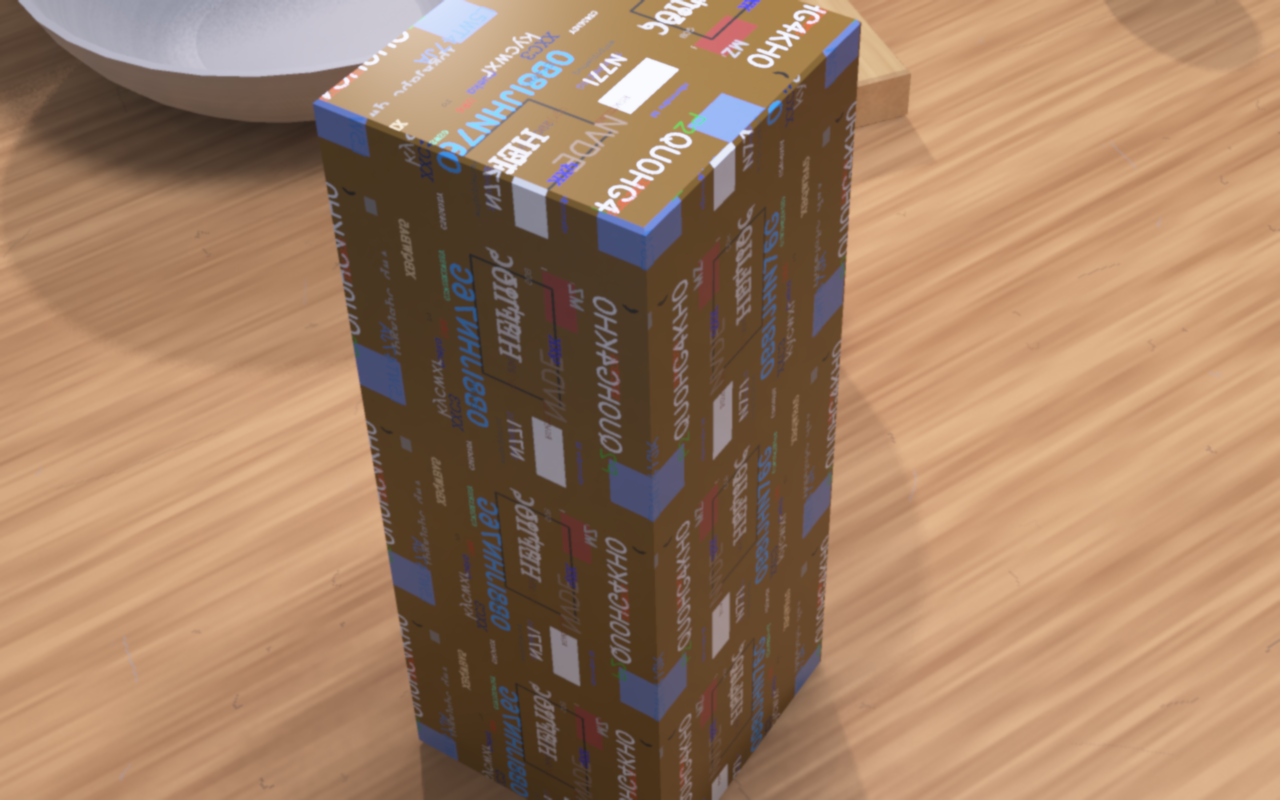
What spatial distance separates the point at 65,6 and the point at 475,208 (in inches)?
14.40

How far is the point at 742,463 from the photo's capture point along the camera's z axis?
38.7 cm

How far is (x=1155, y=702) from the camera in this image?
1.547 feet

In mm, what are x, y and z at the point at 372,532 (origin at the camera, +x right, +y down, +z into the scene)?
(-69, 34, 516)

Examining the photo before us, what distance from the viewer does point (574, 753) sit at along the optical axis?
0.429m

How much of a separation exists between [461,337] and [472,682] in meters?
0.106

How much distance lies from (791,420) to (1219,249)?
0.240 m

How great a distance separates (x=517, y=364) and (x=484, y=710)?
115 mm

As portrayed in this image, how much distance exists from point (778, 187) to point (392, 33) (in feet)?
1.154

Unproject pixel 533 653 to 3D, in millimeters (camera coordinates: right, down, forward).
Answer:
(-22, 53, 413)

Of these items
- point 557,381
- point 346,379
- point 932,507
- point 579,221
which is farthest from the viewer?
point 346,379

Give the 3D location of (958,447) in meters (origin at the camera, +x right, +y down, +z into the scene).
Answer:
(0.085, 0.013, 0.534)

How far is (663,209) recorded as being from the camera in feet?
1.041

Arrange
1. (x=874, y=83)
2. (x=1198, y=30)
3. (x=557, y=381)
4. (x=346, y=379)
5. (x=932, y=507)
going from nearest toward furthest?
(x=557, y=381) < (x=932, y=507) < (x=346, y=379) < (x=874, y=83) < (x=1198, y=30)

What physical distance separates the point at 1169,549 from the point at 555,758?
0.173 metres

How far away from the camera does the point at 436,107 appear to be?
339 mm

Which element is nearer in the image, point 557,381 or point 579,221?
point 579,221

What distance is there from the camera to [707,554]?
0.389 metres

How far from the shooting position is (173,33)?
26.63 inches

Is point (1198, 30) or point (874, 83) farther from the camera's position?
point (1198, 30)

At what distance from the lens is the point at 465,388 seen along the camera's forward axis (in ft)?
1.207

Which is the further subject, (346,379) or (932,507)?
(346,379)

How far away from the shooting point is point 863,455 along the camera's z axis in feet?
1.746
